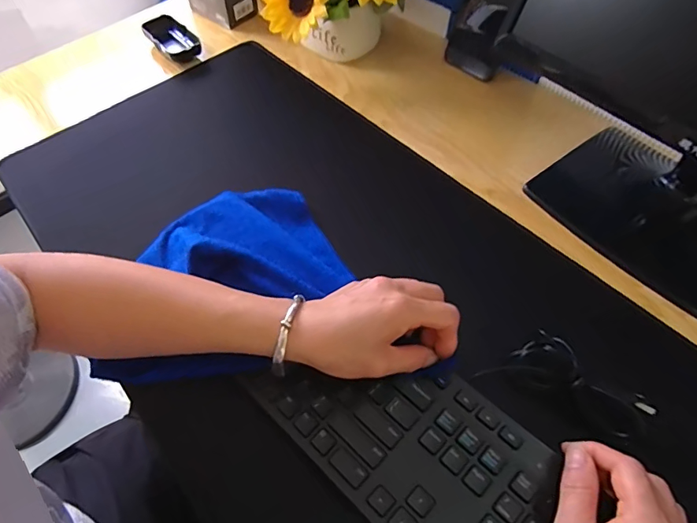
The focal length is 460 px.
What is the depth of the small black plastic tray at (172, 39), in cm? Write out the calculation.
Endpoints: (151, 18), (193, 60)
True size: about 8.8 cm
Size in pixels = sqrt((193 - 151)^2 + (60 - 18)^2) = 59 px
Distance = focal length * true size / size in pixels = 460 * 8.8 / 59 = 68.6 cm
